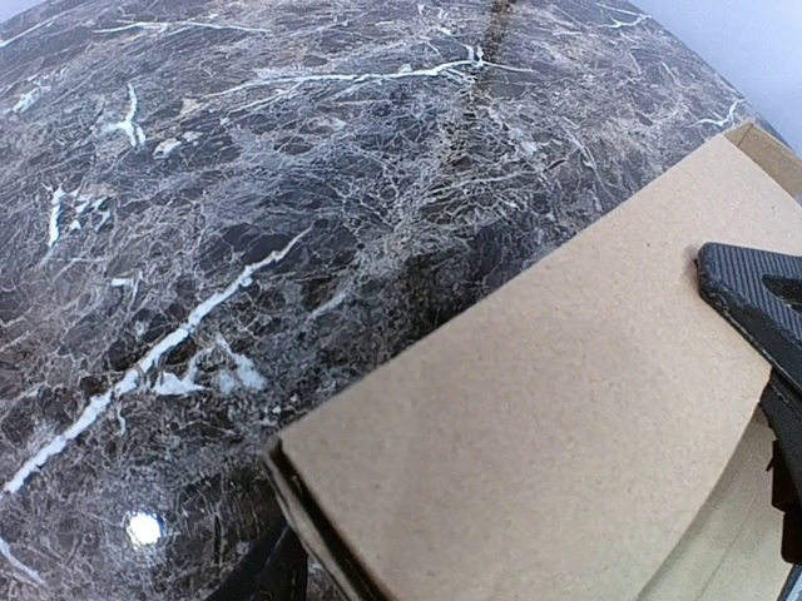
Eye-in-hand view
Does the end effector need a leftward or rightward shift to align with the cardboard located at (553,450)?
Right

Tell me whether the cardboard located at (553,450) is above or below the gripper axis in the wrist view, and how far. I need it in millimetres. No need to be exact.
48 mm up

